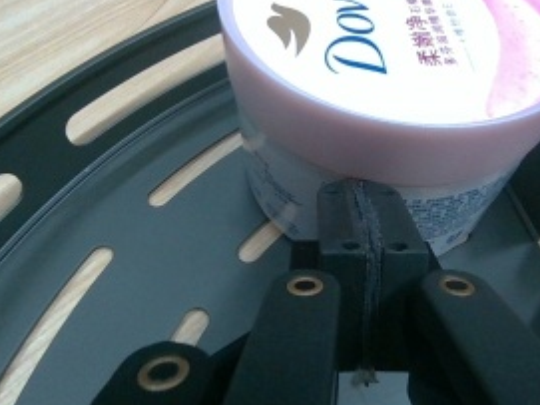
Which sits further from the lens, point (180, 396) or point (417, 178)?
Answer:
point (417, 178)
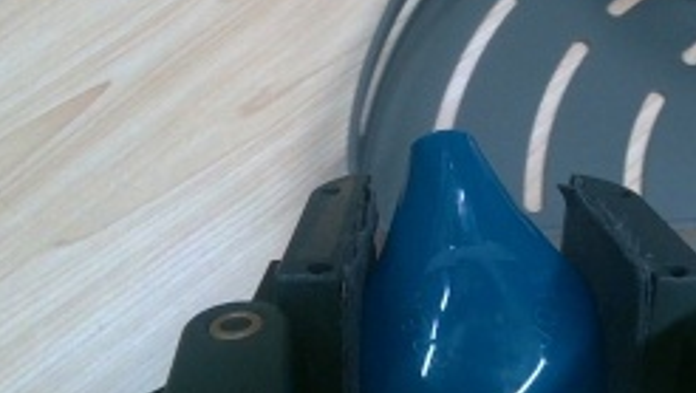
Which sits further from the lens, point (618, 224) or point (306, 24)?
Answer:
point (306, 24)
